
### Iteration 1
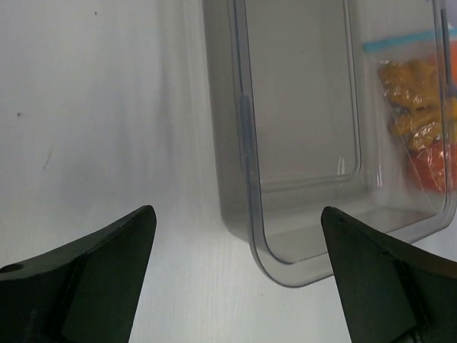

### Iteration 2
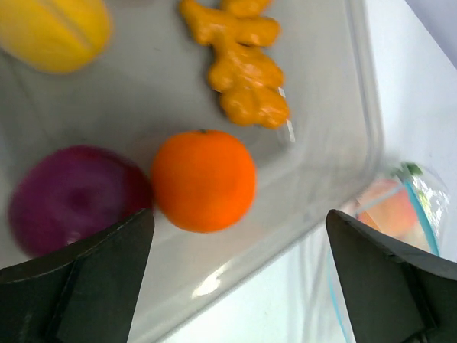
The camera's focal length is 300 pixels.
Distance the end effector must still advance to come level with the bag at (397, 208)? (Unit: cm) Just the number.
12.6
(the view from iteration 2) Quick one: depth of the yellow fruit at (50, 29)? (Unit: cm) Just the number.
15.0
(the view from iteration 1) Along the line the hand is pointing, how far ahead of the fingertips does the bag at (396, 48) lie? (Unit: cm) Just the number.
36.0
